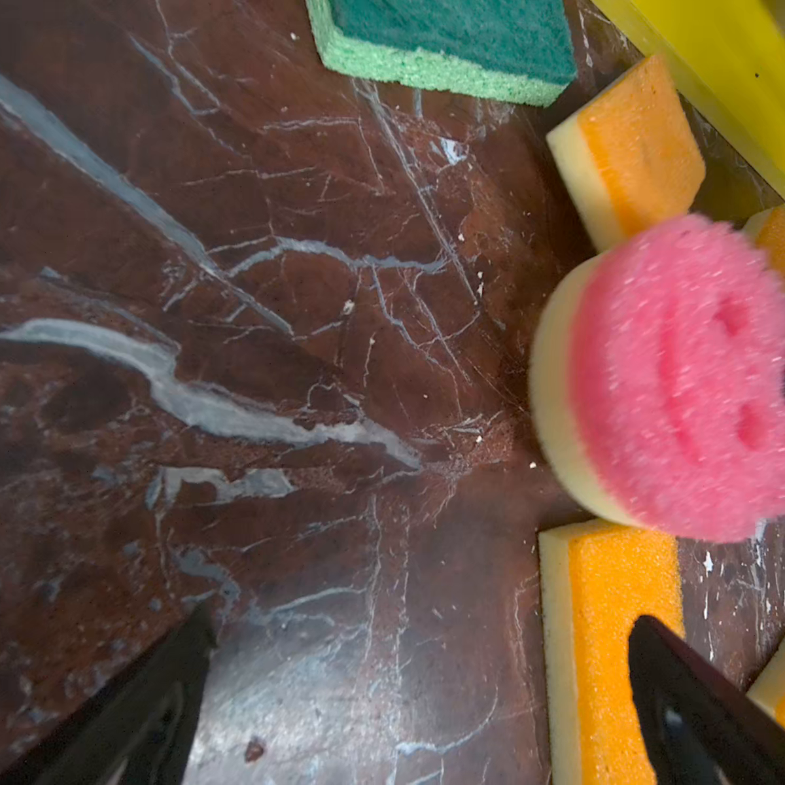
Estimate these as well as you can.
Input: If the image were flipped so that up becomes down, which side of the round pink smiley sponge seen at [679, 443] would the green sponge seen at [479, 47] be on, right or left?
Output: left
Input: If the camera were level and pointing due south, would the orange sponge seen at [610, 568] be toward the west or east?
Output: west
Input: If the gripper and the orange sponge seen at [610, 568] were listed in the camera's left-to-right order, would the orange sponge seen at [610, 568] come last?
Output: yes
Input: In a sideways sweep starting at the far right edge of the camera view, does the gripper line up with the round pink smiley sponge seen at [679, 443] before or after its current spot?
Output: before
